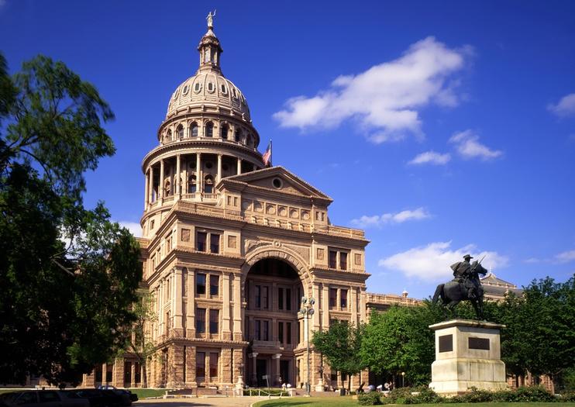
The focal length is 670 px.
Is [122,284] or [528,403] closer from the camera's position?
[528,403]

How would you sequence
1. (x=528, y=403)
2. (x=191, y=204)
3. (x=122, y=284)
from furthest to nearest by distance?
(x=191, y=204) → (x=122, y=284) → (x=528, y=403)

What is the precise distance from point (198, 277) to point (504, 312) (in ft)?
105

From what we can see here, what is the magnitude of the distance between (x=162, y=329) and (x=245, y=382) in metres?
11.2

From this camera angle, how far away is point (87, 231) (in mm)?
35969

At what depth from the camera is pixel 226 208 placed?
252 feet

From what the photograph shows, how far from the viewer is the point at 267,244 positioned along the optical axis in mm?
78875

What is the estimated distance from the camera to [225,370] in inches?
2815

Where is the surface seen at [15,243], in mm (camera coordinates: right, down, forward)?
(-12586, 1826, 30734)

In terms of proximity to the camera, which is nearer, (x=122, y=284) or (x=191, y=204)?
(x=122, y=284)

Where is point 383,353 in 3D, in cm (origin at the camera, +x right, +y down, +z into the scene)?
(924, 1443, 6419)

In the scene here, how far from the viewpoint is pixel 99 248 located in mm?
36750

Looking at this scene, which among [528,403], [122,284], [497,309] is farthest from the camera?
[497,309]

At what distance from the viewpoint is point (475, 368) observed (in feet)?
99.5

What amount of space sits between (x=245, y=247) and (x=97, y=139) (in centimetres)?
4600

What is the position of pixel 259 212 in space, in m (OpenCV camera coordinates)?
(-3.40, 1.12, 79.88)

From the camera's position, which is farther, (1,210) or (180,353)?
(180,353)

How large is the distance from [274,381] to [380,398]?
4745 cm

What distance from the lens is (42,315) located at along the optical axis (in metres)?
42.1

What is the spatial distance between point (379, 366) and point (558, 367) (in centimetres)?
1664

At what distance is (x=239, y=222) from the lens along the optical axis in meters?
76.7

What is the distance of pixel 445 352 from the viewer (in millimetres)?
31125

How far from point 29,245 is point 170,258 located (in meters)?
43.1
